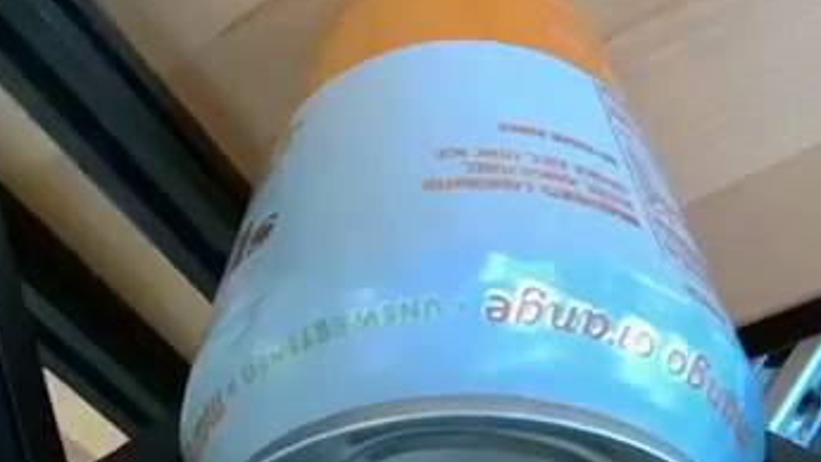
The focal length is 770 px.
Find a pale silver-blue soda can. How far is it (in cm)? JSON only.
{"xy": [477, 322], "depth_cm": 7.1}
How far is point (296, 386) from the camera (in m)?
0.07
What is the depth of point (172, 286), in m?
0.20
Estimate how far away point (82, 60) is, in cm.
15.5
